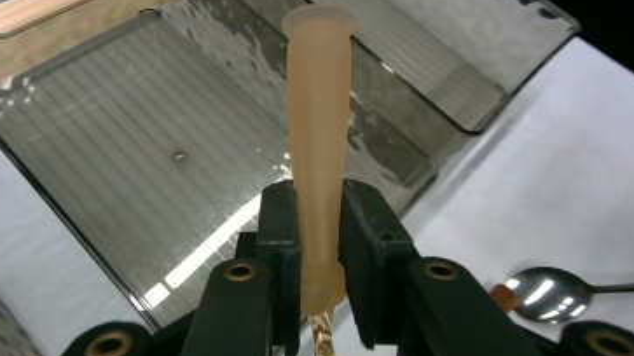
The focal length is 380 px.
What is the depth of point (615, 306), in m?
0.264
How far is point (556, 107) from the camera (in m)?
0.341
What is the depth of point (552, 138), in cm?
32.4
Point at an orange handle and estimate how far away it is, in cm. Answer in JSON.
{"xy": [318, 124], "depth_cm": 7.9}
